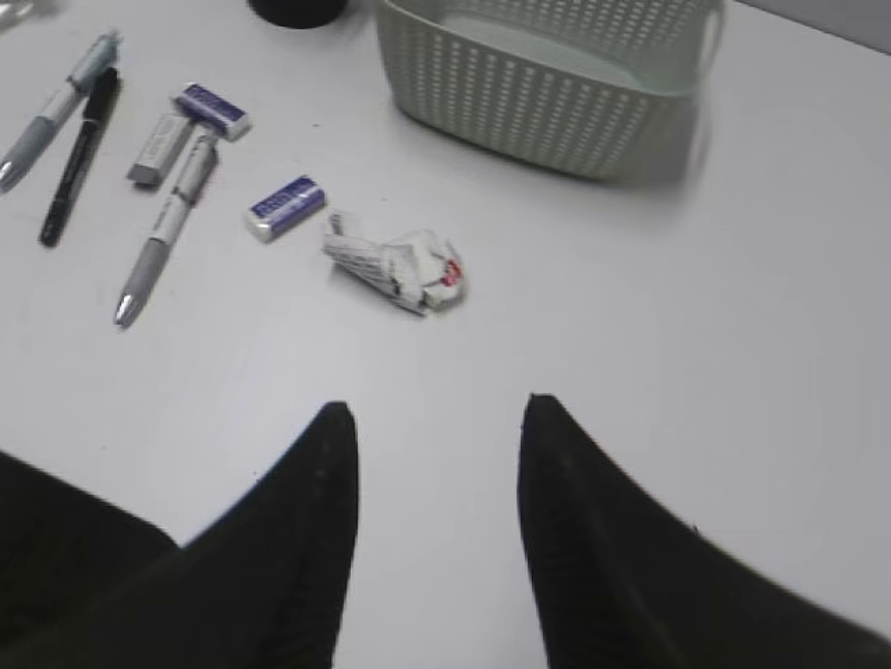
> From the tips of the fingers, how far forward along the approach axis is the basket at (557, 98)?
about 31.3 cm
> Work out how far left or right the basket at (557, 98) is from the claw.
7.4 cm to the right
